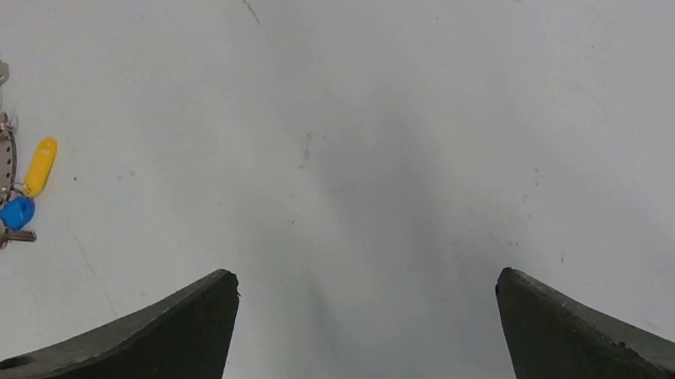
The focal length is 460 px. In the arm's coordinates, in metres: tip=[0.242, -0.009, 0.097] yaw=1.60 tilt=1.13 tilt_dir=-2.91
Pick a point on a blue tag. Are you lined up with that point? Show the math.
Blue tag: pixel (17, 211)
Spot straight below the gripper: (437, 294)
Error right in the image ≈ -0.325 m
Error up in the image ≈ 0.069 m
Image right, in the arm's axes = (cos(yaw), sin(yaw)) = (cos(1.60), sin(1.60)) = (-0.029, 1.000)
Image up, in the arm's axes = (-sin(yaw), cos(yaw)) = (-1.000, -0.029)
Move = error right · image right + error up · image up = -0.325 · (-0.029, 1.000) + 0.069 · (-1.000, -0.029) = (-0.060, -0.327) m
New position = tip + move = (0.242, -0.009) + (-0.060, -0.327) = (0.182, -0.336) m
Length of the move = √((-0.060)² + (-0.327)²) = 0.332 m
Lined up (within 0.02 m)? 0.332 ≥ 0.02, so no
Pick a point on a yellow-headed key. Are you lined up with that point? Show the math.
Yellow-headed key: pixel (46, 153)
Spot straight below the gripper: (437, 294)
Error right in the image ≈ -0.304 m
Error up in the image ≈ 0.114 m
Image right, in the arm's axes = (cos(yaw), sin(yaw)) = (cos(1.60), sin(1.60)) = (-0.029, 1.000)
Image up, in the arm's axes = (-sin(yaw), cos(yaw)) = (-1.000, -0.029)
Move = error right · image right + error up · image up = -0.304 · (-0.029, 1.000) + 0.114 · (-1.000, -0.029) = (-0.105, -0.307) m
New position = tip + move = (0.242, -0.009) + (-0.105, -0.307) = (0.137, -0.316) m
Length of the move = √((-0.105)² + (-0.307)²) = 0.324 m
Lined up (within 0.02 m)? 0.324 ≥ 0.02, so no
